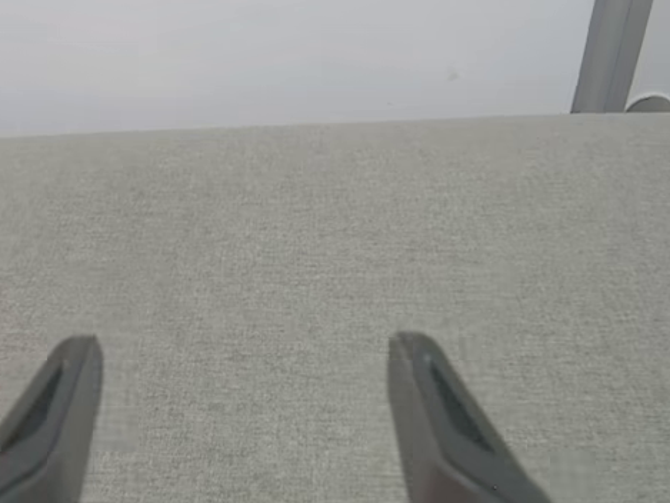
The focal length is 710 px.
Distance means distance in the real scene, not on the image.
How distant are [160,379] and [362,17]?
41.1 centimetres

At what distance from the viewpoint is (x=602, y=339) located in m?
0.290

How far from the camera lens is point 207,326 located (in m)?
0.288

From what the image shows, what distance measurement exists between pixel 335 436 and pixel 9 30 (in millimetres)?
480

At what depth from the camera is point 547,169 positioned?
1.270 ft

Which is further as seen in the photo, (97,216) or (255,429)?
(97,216)

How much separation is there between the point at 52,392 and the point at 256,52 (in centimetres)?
54.2

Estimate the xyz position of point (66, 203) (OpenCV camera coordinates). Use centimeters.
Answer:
(-14.3, -2.6, 35.8)

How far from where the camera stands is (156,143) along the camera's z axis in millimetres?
414

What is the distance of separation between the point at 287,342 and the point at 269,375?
0.71 inches

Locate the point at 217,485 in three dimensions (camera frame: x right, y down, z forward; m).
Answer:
(-0.040, 0.079, 0.236)

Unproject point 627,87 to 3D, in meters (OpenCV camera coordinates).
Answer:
(0.263, -0.150, 0.678)

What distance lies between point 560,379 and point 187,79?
1.435 feet

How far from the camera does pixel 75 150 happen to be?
1.355ft

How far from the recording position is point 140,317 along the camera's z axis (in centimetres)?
29.1

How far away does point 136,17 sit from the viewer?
563 mm

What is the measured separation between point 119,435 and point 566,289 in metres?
0.191

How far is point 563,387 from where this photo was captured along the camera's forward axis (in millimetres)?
271

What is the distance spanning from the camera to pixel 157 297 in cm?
29.9
